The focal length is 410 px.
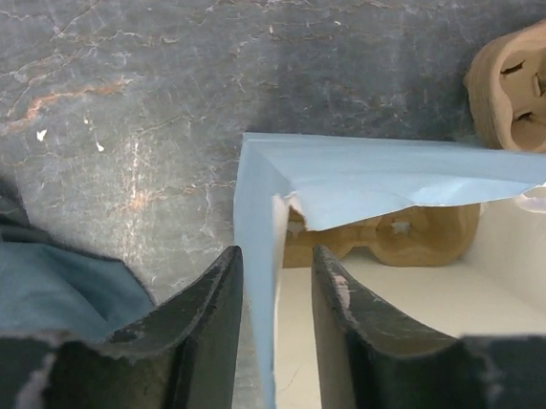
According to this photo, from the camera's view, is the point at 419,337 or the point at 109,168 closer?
the point at 419,337

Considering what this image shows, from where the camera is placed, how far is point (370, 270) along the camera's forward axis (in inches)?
14.42

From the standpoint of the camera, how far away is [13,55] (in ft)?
1.096

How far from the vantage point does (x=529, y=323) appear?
268 millimetres

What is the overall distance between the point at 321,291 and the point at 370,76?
0.313 metres

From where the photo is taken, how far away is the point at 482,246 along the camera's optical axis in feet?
1.159

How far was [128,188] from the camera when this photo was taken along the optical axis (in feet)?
1.214

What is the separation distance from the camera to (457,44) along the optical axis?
38.0cm

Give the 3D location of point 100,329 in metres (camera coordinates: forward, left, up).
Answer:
(0.328, 0.135, -0.098)

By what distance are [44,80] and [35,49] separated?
0.98 inches

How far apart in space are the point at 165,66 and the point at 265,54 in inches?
3.38

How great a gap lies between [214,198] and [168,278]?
89 millimetres

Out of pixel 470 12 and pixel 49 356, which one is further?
pixel 470 12

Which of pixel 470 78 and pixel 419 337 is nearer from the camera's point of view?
pixel 419 337

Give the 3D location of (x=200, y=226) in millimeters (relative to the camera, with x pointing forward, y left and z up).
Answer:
(386, 67, -21)

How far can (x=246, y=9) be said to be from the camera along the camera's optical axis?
0.350 meters

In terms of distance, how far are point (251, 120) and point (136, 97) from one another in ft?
0.327

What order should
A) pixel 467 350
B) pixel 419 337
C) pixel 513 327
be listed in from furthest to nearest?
pixel 513 327 > pixel 419 337 > pixel 467 350

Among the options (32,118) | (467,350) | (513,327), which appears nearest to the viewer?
(467,350)

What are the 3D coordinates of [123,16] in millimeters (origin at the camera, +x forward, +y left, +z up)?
(339, 122, 154)

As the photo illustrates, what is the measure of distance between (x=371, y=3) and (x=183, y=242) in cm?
27.5

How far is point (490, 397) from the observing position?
3.0 centimetres

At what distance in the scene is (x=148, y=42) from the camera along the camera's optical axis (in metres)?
0.345
